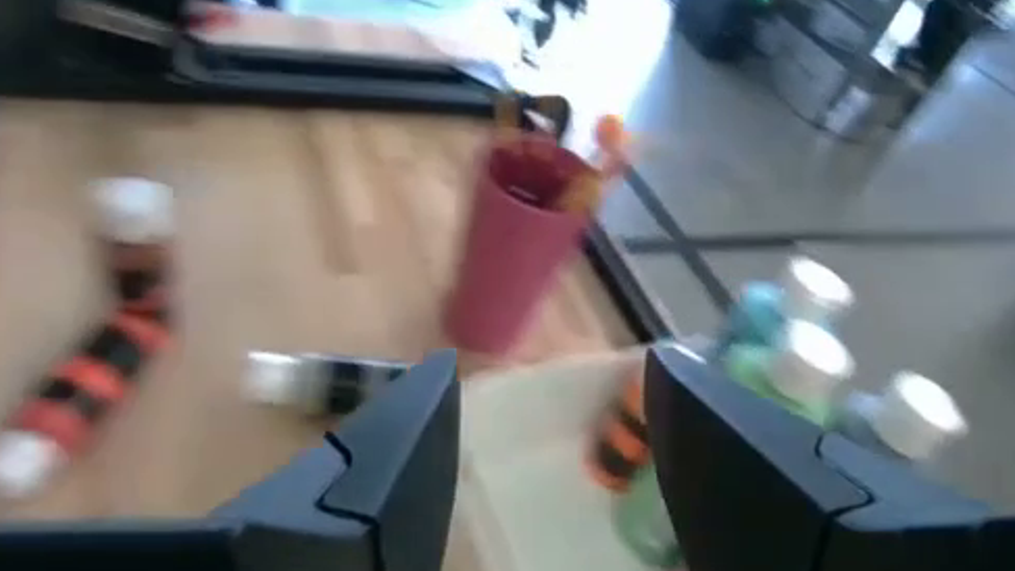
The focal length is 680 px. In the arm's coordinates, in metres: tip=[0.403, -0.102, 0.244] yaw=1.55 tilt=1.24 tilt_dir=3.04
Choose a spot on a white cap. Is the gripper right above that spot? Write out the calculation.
White cap: at (17, 461)
Spot straight below the gripper: below the image
Error right in the image ≈ -0.178 m
Error up in the image ≈ 0.097 m
Image right, in the arm's axes = (cos(yaw), sin(yaw)) = (cos(1.55), sin(1.55)) = (0.021, 1.000)
Image up, in the arm's axes = (-sin(yaw), cos(yaw)) = (-1.000, 0.021)
Move = error right · image right + error up · image up = -0.178 · (0.021, 1.000) + 0.097 · (-1.000, 0.021) = (-0.101, -0.176) m
New position = tip + move = (0.403, -0.102) + (-0.101, -0.176) = (0.302, -0.278) m
Distance to move = √((-0.101)² + (-0.176)²) = 0.203 m
Lined up (within 0.02 m)? 0.203 ≥ 0.02, so no
